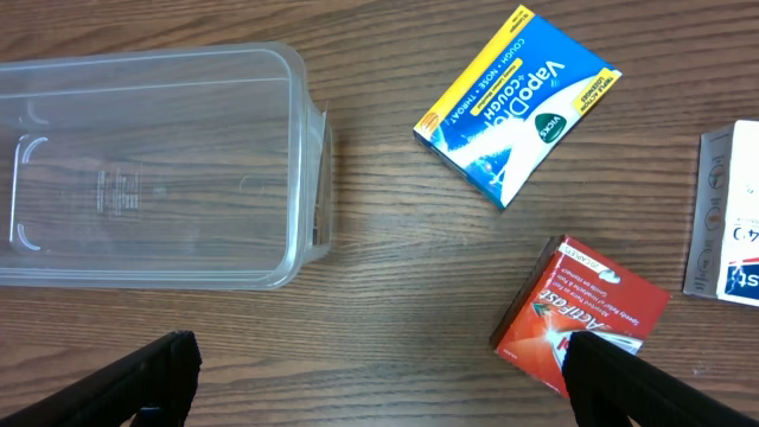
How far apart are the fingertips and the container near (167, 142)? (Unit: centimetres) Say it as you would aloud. thirty centimetres
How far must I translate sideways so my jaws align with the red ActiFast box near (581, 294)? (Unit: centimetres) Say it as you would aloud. right by twelve centimetres
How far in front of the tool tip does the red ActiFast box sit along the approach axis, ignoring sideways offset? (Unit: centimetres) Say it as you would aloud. twelve centimetres
